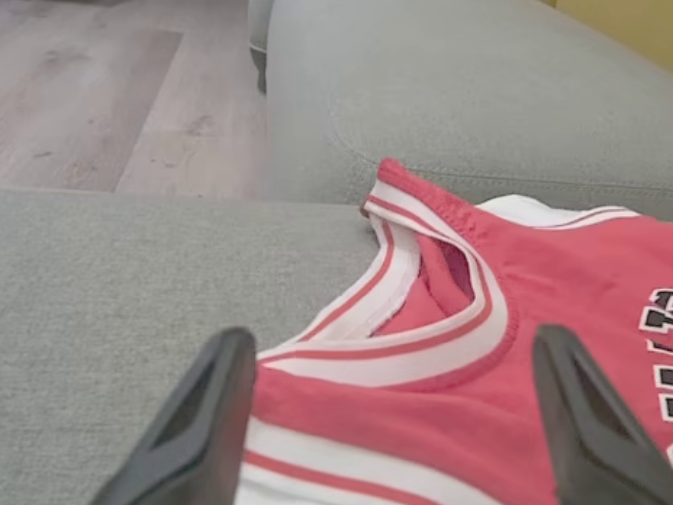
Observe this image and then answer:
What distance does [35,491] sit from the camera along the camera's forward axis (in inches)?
7.86

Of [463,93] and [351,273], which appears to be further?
[463,93]

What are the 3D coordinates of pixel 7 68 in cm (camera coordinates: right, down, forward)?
(-77.7, -43.4, 176.2)

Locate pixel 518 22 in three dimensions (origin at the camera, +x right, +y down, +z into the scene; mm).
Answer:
(273, -343, 1061)

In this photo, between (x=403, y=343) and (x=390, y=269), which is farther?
(x=390, y=269)

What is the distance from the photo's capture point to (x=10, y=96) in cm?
159.1

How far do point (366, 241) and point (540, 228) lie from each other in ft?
0.300

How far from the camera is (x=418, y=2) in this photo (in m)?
1.105

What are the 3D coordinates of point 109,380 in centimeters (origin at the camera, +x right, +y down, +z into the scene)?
(-7.6, 4.4, 24.3)

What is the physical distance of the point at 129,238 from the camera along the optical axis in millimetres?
346

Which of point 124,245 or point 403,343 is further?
point 124,245

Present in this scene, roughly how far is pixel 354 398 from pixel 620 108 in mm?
613

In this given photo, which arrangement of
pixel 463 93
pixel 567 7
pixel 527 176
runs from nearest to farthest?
pixel 527 176, pixel 463 93, pixel 567 7

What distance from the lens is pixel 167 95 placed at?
1.720 m

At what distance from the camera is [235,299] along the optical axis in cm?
29.6

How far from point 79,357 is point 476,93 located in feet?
1.783

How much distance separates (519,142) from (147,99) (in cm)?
123.0

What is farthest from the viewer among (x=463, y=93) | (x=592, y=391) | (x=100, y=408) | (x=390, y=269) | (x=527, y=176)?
(x=463, y=93)

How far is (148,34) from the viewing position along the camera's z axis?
2202mm

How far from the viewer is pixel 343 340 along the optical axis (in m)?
0.257

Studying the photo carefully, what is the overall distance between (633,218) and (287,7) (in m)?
0.968

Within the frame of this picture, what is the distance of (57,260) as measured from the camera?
0.319 metres

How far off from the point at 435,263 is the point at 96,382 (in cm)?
14.7
